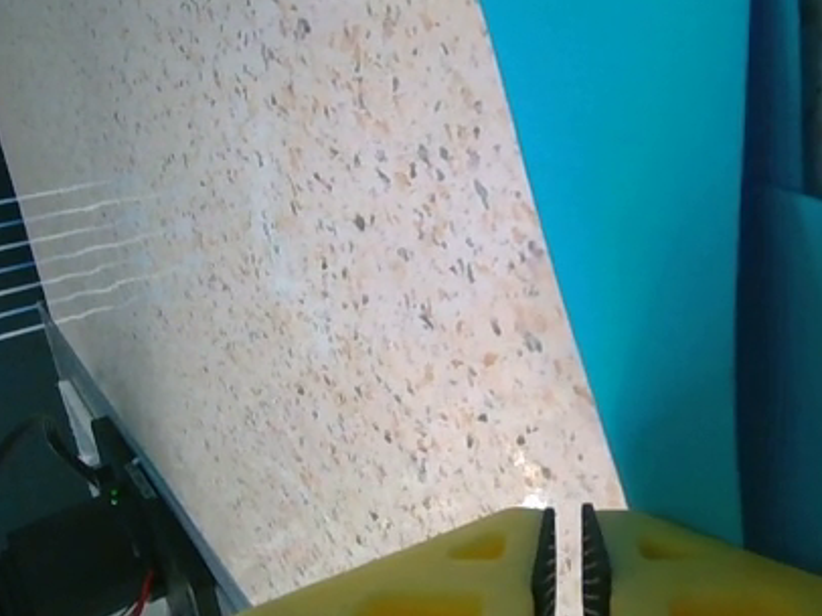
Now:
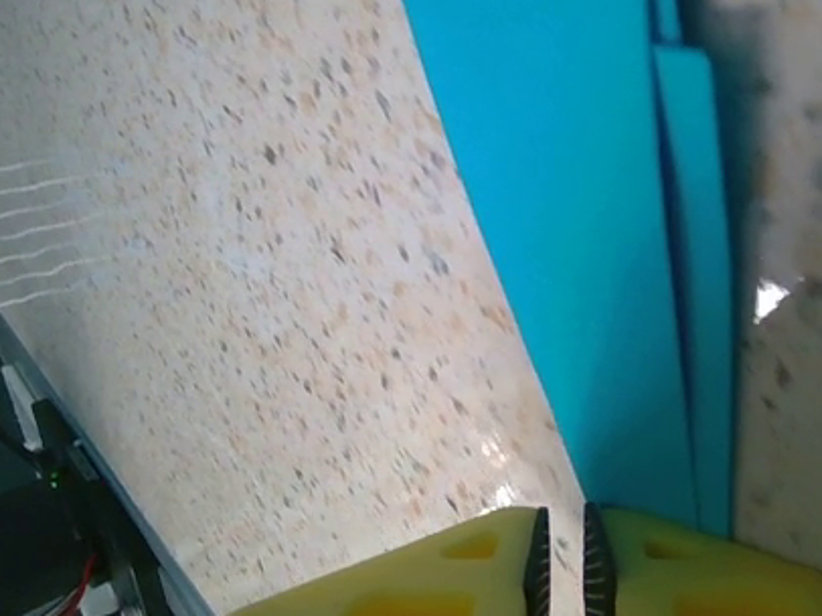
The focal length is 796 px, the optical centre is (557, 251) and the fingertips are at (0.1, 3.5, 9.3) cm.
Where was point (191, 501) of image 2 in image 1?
[256, 529]
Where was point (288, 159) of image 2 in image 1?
[379, 228]
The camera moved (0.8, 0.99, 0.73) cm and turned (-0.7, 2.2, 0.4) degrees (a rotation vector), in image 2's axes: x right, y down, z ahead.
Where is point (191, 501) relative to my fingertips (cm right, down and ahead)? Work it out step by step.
Same point in image 1: (256, 529)
Lens distortion: small
Without the rotation = (256, 529) rotated by (0.7, -2.2, -0.4) degrees = (224, 525)
Shift in x = 224 - 191 = 33 px
Pixels from centre = 224 - 557 = -333 px
Depth = (focal length × move right - pixels from centre × move ahead) / shift = (796 × 0.8 - (-333) × 0.73) / 33 = (636.8 - (-243.09)) / 33 = 879.89 / 33 = 26.7 cm
Right of the camera ≈ -12.4 cm
Down from the camera ≈ 8.5 cm
Offset = (right, down, depth) - fingertips = (-12.4, 8.5, 26.7) - (0.1, 3.5, 9.3) = (-12.5, 5.0, 17.4) cm
If I closed now, would that point be between the fingertips? no
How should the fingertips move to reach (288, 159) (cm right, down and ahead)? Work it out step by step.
Same point in image 1: (379, 228)
Lens distortion: small
Without the rotation = (379, 228) rotated by (0.7, -2.2, -0.4) degrees = (346, 219)
Shift in y = 219 - 159 = 60 px
Pixels from centre = 219 - 251 = -32 px
Depth = (focal length × move down - pixels from centre × move ahead) / shift = (796 × 0.99 - (-32) × 0.73) / 60 = (788.04 - (-23.36)) / 60 = 811.4 / 60 = 13.5 cm
Right of the camera = (x - centre x) × depth / focal length = (288 - 557) × 13.5 / 796 = -4.6 cm
Down from the camera = (y - centre y) × depth / focal length = (159 - 251) × 13.5 / 796 = -1.6 cm
Offset = (right, down, depth) - fingertips = (-4.6, -1.6, 13.5) - (0.1, 3.5, 9.3) = (-4.7, -5.1, 4.2) cm
If I closed now, would that point be between the fingertips? no
